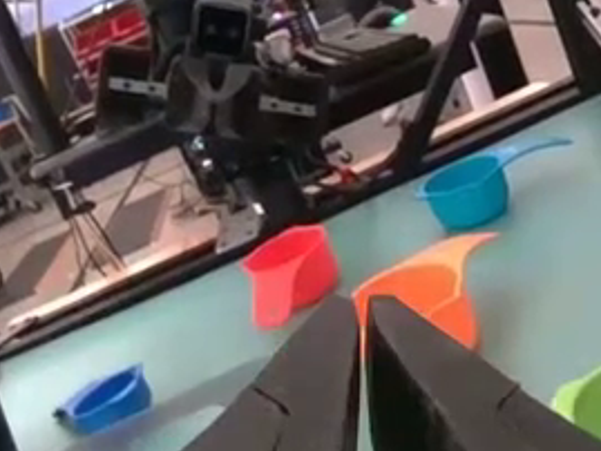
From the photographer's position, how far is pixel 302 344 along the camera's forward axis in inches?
3.43

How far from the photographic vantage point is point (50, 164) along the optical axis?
4.016 feet

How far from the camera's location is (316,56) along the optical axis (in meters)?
1.276

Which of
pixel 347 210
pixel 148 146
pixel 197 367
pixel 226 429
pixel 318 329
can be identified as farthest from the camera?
pixel 148 146

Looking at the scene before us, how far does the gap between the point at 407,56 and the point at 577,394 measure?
2.978 ft

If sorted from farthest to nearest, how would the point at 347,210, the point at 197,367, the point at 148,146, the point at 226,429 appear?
1. the point at 148,146
2. the point at 347,210
3. the point at 197,367
4. the point at 226,429

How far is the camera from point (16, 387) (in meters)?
0.732

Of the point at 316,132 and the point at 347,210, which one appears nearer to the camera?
the point at 316,132

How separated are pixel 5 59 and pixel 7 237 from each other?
4629 millimetres

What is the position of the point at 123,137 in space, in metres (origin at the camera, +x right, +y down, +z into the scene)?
(-0.296, -0.148, 1.204)

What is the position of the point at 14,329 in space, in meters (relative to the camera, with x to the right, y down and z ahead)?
(-0.341, 0.123, 0.862)

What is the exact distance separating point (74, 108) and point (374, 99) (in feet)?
1.790

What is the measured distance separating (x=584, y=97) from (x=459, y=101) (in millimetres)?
136

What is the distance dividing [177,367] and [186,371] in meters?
0.020

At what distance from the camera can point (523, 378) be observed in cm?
40.3

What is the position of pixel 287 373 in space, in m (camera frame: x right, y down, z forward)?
(-0.001, 0.016, 0.078)

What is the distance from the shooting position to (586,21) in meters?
0.750

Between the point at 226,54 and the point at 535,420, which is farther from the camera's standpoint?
the point at 226,54

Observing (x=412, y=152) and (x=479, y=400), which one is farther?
(x=412, y=152)

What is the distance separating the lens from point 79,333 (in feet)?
2.616

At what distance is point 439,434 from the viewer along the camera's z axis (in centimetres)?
6.9

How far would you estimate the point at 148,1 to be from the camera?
627 millimetres

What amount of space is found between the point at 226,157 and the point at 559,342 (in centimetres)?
42.0
